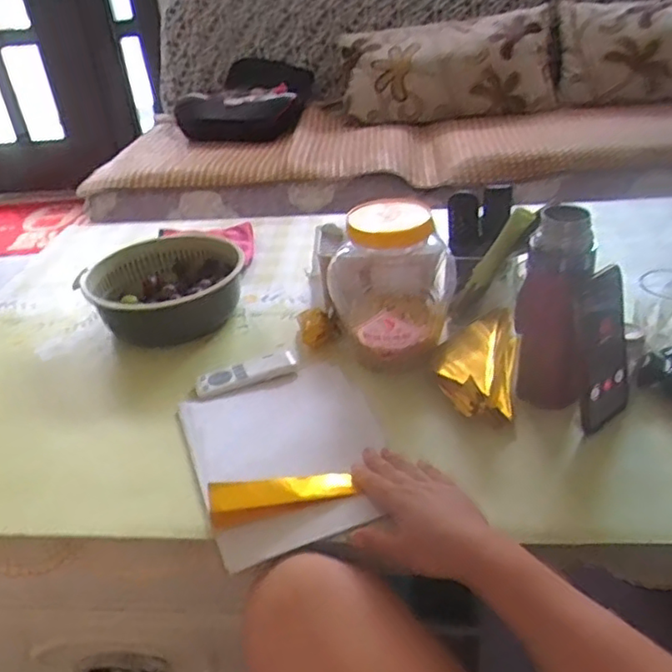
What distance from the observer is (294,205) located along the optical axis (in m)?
1.640

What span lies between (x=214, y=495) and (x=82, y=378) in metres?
0.368

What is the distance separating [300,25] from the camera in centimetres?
215.8

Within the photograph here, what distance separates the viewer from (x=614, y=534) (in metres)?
0.572

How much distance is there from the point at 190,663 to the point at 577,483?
1.642ft

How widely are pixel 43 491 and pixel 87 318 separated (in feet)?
1.207

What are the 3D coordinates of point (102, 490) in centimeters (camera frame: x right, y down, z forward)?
(-24.1, 16.0, 66.3)

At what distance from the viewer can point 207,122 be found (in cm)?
200.0

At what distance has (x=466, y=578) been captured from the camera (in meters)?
0.506

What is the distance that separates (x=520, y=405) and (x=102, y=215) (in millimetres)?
1389

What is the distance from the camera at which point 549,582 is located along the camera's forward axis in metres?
0.482

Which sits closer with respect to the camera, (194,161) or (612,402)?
(612,402)

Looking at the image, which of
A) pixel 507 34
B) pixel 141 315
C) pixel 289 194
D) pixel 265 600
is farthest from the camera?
pixel 507 34

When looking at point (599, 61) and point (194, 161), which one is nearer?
point (194, 161)

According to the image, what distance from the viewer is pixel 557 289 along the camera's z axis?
0.620 metres

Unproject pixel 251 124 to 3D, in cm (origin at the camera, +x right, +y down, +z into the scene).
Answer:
(-25.8, -64.4, 195.0)

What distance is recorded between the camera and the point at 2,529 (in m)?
0.618

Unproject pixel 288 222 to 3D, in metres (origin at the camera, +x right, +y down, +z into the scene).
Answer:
(-0.091, -0.220, 1.238)

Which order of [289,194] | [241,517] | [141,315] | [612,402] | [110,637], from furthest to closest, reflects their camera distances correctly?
[289,194], [141,315], [110,637], [612,402], [241,517]

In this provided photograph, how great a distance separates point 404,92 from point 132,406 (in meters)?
1.428

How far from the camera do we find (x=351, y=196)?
1624 millimetres

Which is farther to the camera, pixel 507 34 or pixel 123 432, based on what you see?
pixel 507 34

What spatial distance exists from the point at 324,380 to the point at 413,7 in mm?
1778
